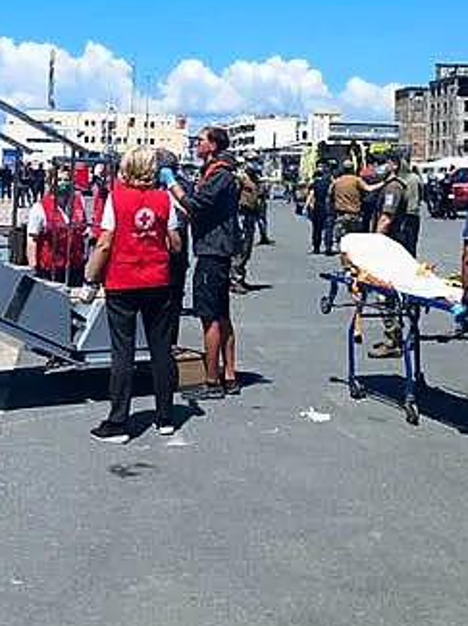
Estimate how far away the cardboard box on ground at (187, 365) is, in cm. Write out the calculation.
Edges: (184, 346), (184, 389)
Physical size ≈ 33.3 cm
Size in pixels = 389 - 346 = 43 px
Focal length ≈ 1110 px
Depth = focal length · physical size / size in pixels = 1110 · 33.3 / 43 = 859.6 cm
